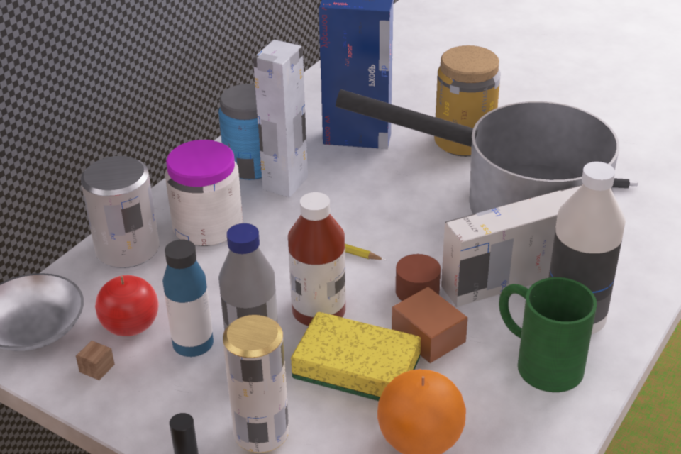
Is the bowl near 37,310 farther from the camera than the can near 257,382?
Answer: yep
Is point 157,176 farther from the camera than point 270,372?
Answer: yep
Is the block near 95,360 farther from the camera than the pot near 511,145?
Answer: nope
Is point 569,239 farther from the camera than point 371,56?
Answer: nope
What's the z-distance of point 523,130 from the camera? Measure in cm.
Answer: 132.1
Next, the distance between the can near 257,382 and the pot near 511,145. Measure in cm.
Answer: 54.9
